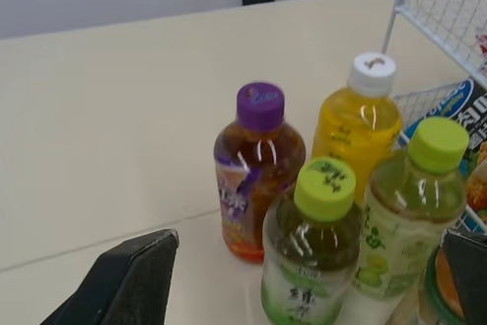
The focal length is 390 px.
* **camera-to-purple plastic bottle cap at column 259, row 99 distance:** 234 mm.
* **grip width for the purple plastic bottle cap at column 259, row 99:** 28 mm.
